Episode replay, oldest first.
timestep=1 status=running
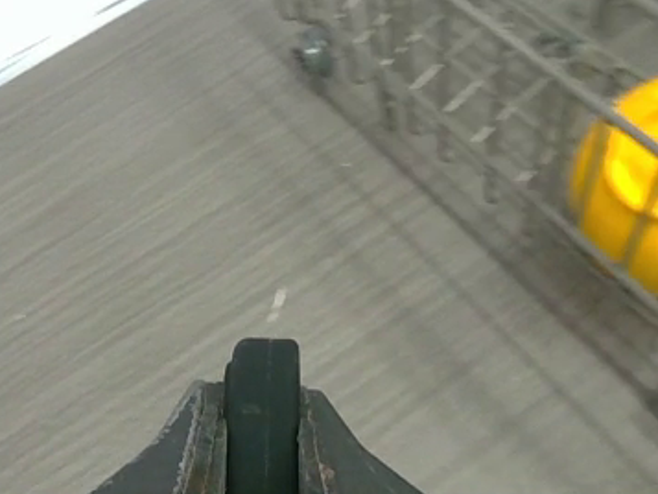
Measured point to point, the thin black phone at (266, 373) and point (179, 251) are 14.2 inches apart.
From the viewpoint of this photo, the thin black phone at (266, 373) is 5.1 inches away.
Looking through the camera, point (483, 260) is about 17.2 inches away.
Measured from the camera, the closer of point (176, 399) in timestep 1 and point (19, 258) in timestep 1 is point (176, 399) in timestep 1.
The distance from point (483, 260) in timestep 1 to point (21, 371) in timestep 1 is 11.7 inches.
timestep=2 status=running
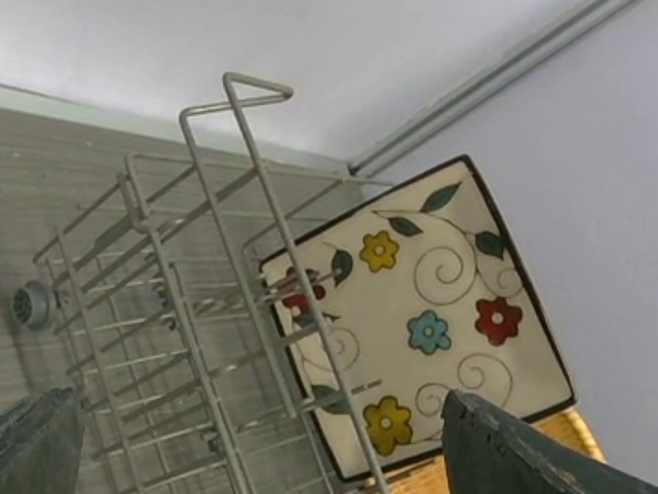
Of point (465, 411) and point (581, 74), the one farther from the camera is point (581, 74).
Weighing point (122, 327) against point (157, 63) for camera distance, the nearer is point (122, 327).
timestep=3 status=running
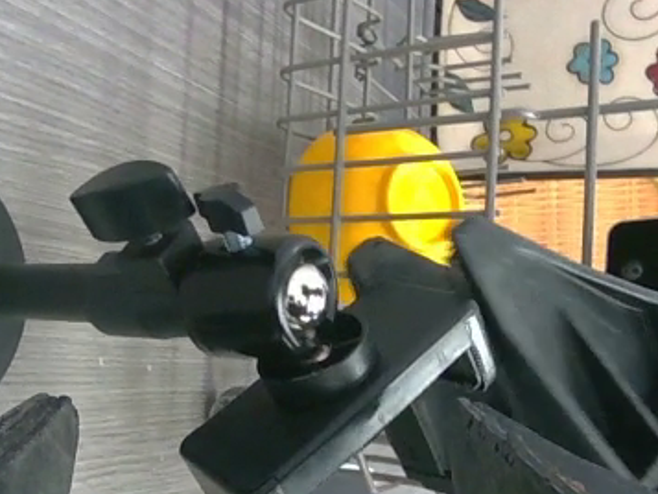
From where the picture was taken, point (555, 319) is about 7.6 inches away.
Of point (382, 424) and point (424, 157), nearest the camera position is point (382, 424).
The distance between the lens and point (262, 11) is 18.7 inches.
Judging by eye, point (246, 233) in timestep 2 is 29.6 inches from the camera.
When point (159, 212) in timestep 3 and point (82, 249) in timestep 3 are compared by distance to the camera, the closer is point (159, 212) in timestep 3.
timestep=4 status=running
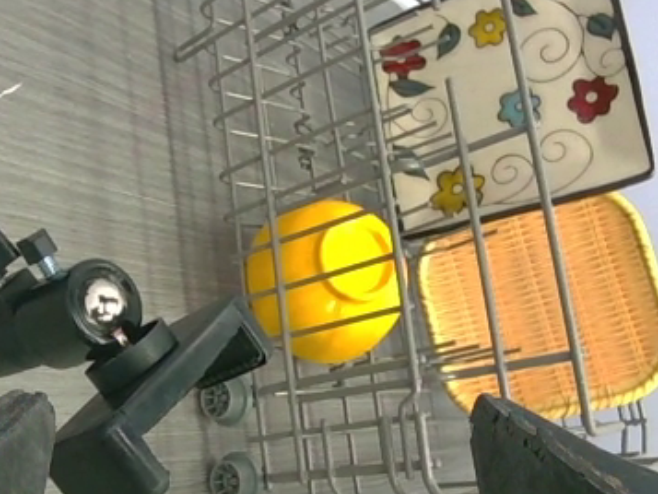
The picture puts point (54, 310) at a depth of 7.5 inches.
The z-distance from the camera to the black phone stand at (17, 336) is 7.9 inches.
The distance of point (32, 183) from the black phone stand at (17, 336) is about 8.9 inches.
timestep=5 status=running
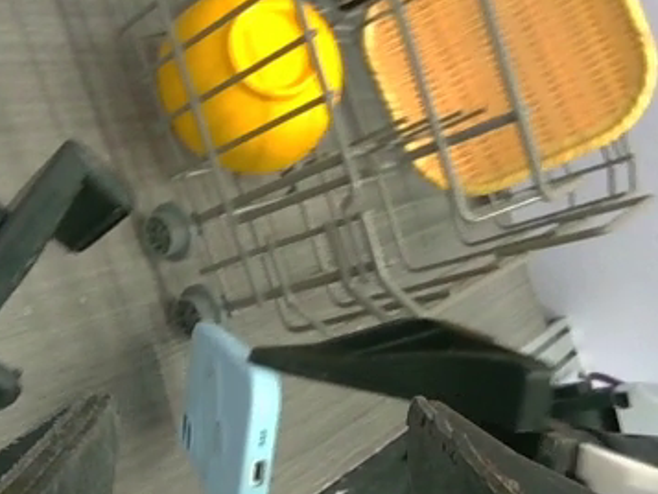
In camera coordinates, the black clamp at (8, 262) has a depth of 6.4 inches.
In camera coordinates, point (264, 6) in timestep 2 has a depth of 26.8 inches.
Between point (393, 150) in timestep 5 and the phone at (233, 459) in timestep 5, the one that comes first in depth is the phone at (233, 459) in timestep 5.
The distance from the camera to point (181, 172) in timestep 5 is 18.4 inches.
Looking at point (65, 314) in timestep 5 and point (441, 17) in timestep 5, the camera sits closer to point (65, 314) in timestep 5.
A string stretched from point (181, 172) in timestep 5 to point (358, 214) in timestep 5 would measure 6.5 inches.
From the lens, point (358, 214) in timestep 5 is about 13.6 inches away.
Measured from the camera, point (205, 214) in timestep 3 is 5.9 inches away.
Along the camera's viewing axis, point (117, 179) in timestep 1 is 20.6 inches out.
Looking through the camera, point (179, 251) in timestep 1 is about 18.8 inches away.
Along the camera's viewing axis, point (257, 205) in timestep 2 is 31.6 inches out.
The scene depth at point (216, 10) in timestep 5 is 16.1 inches.
